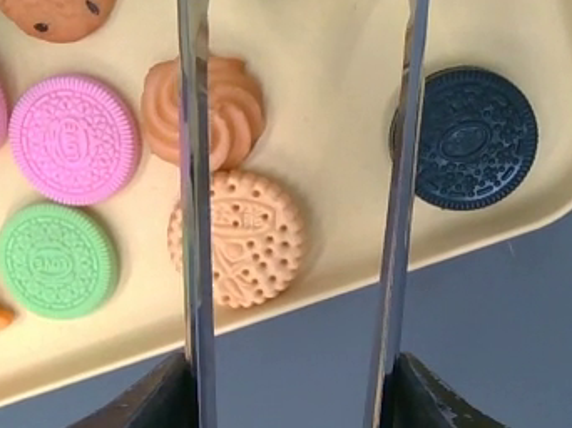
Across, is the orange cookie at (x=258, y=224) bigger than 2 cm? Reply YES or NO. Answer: YES.
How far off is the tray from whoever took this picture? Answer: 21.5 cm.
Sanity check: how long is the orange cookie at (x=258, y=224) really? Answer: 4.5 cm.
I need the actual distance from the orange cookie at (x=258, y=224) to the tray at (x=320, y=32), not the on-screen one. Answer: 6.7 cm.
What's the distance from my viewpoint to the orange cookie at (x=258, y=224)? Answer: 22.5 cm.
